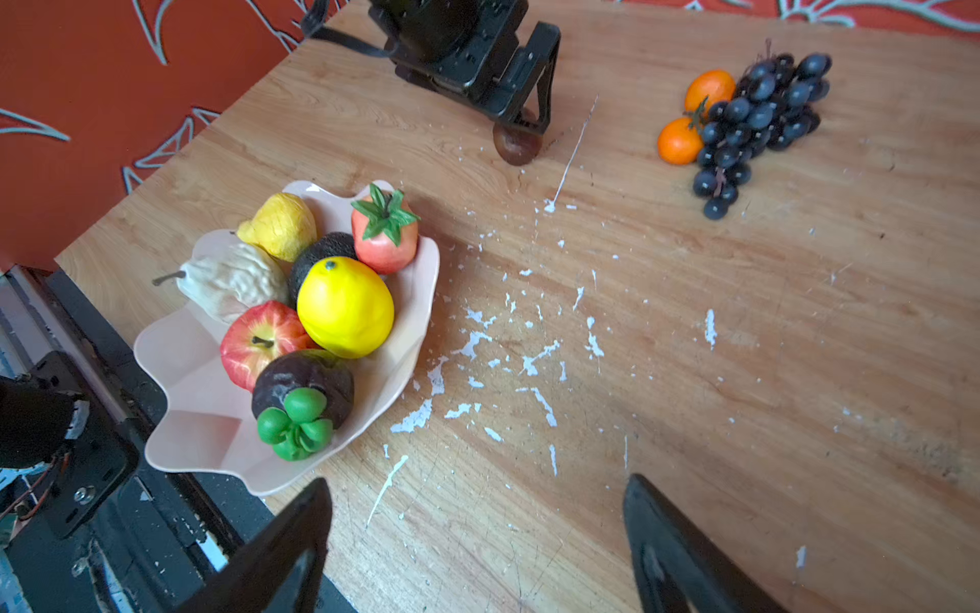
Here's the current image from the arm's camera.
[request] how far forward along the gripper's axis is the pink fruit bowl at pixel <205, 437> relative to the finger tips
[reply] Approx. 4.9 in.
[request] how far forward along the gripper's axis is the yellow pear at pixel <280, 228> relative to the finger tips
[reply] Approx. 8.9 in.
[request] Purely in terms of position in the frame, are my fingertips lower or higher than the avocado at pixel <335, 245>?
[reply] In the frame, the fingertips appear lower than the avocado at pixel <335, 245>.
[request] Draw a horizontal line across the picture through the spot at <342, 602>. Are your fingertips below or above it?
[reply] In the picture, the fingertips are above the spot at <342, 602>.
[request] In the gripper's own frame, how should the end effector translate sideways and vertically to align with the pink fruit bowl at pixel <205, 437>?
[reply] It's 7.9 in to the left and 4.6 in down.
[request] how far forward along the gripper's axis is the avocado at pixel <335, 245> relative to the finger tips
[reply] Approx. 8.9 in.
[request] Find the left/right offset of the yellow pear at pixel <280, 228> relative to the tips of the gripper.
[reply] Looks like 6.5 in to the left.
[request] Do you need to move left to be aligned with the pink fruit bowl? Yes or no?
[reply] yes
